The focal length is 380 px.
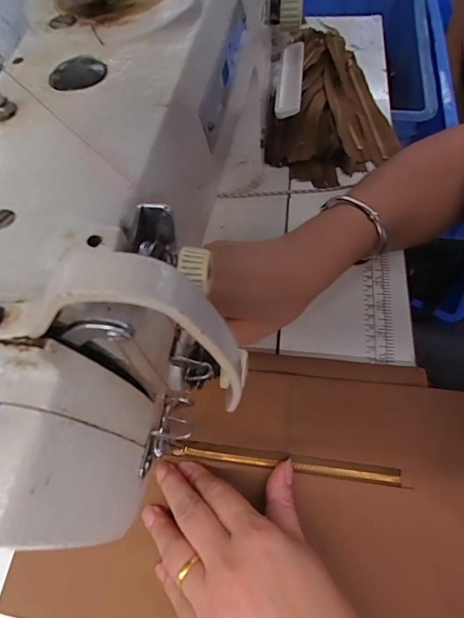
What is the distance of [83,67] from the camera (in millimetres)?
145

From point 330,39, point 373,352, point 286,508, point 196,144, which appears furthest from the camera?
point 330,39

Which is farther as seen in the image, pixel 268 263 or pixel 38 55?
pixel 268 263

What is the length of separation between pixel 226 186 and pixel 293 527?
308mm

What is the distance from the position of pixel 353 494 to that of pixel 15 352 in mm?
254

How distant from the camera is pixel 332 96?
0.435m

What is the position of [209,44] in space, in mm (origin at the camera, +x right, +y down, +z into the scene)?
(-10, -126, 181)

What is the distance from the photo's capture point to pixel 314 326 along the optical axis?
0.333 m

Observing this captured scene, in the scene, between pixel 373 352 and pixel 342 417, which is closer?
pixel 342 417

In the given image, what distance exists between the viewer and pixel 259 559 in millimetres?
204

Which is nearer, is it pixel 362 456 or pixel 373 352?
pixel 362 456

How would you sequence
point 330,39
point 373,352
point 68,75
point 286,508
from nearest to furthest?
1. point 68,75
2. point 286,508
3. point 373,352
4. point 330,39

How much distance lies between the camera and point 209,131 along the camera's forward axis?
0.588ft

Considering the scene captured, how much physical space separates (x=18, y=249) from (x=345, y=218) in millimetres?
242

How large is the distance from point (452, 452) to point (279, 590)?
160mm

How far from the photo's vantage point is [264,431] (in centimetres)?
28.9

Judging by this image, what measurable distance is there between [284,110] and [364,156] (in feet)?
0.375

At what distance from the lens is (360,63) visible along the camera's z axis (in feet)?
1.625

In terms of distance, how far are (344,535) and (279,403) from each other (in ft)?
0.321

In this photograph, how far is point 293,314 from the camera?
0.887 ft

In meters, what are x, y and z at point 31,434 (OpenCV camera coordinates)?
(-0.048, 0.030, 0.090)

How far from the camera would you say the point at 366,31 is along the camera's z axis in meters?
0.525

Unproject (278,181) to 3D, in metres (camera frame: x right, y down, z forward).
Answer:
(0.051, -0.143, 0.426)
